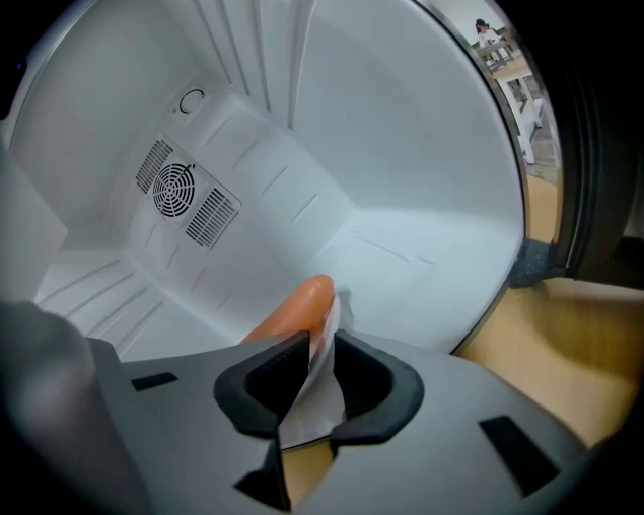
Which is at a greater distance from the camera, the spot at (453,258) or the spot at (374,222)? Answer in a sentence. Out of the spot at (453,258) and the spot at (374,222), the one further from the camera is the spot at (374,222).
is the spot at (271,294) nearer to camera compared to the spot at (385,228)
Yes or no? No.
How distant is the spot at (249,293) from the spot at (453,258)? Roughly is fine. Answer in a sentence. The actual distance between the spot at (453,258) and the spot at (249,293) is close to 271 mm.
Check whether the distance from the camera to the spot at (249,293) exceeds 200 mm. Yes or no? Yes.
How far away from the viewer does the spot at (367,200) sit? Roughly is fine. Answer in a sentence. The spot at (367,200) has a depth from the camera of 190 mm.
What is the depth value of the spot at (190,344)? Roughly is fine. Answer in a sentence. The distance between the lens and the spot at (190,344) is 185 mm.
